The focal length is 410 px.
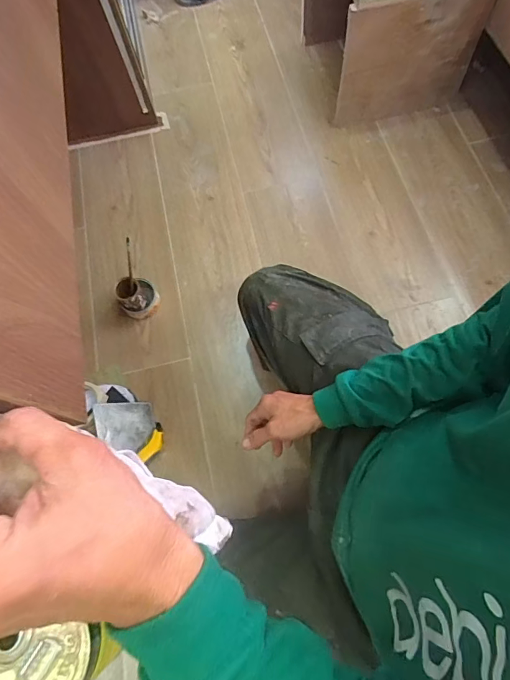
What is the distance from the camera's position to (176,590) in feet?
0.664

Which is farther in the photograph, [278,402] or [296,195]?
[296,195]

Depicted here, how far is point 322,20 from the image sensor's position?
110.2 centimetres

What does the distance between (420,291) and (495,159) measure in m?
0.435

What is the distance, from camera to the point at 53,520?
167 millimetres

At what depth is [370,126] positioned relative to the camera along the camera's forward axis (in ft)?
3.481

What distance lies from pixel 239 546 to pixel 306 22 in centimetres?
131.6

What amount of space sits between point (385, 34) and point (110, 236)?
0.786 meters

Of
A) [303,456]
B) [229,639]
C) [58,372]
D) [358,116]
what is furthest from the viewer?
[358,116]

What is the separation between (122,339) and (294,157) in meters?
0.650

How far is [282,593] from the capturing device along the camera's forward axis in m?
0.559

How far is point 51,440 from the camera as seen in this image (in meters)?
0.192

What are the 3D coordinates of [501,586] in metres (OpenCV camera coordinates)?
(0.141, 0.139, 0.242)

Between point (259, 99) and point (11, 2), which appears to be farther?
point (259, 99)

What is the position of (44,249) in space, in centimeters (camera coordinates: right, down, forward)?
(-14.3, -6.2, 28.0)

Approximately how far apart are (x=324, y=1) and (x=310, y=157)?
1.355 feet

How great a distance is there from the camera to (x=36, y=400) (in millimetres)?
231

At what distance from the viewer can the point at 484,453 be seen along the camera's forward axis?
30.8 cm

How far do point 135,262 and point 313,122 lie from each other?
62.7cm

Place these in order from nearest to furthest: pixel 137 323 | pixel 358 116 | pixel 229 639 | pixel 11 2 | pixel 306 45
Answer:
pixel 229 639 → pixel 11 2 → pixel 137 323 → pixel 358 116 → pixel 306 45

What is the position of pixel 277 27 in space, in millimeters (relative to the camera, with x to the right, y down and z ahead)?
(73, -997, 1246)

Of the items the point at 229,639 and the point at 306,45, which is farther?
the point at 306,45

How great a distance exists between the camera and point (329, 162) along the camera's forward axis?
1053mm
